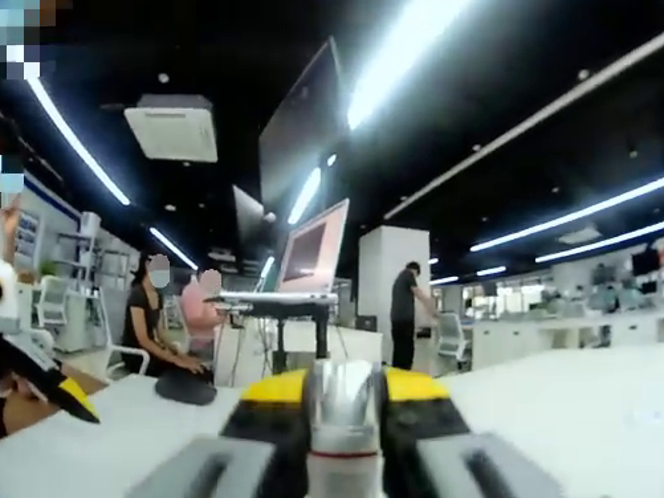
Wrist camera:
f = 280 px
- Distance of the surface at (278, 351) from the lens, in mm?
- It's about 1604 mm away.
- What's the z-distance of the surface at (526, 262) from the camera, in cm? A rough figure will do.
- Around 452 cm.
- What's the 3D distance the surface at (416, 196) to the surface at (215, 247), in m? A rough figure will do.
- 4.51 m
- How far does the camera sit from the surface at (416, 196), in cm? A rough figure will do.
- The depth is 399 cm.
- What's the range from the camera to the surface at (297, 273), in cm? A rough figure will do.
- It's about 79 cm away.
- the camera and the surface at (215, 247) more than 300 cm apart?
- Yes.
